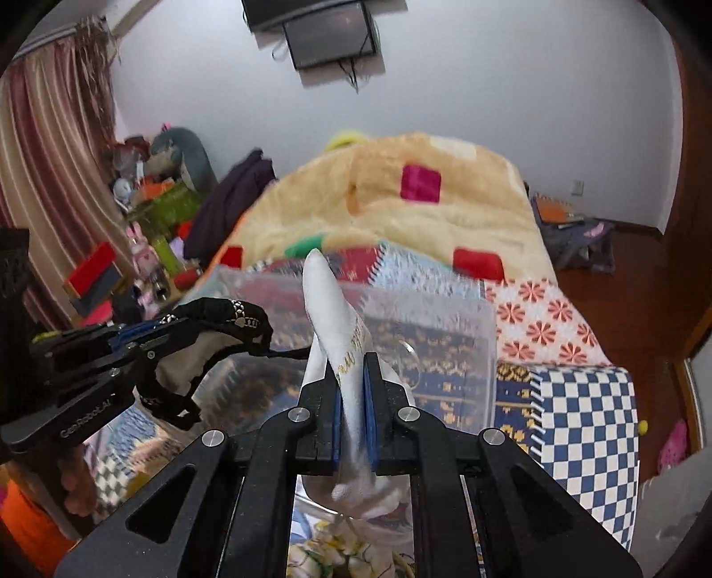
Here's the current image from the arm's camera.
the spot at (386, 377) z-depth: 4 in
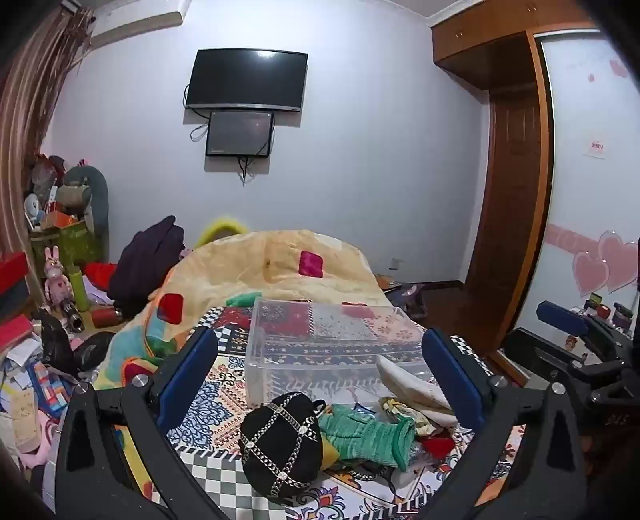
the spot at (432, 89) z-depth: 60 in
